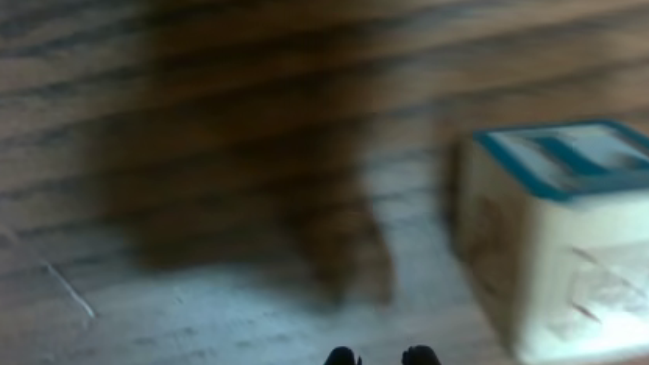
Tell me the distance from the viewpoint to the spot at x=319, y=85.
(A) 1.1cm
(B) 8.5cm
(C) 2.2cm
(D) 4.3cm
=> B
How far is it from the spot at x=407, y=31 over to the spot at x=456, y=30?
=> 0.8cm
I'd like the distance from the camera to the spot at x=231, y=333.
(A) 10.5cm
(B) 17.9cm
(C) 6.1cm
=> A
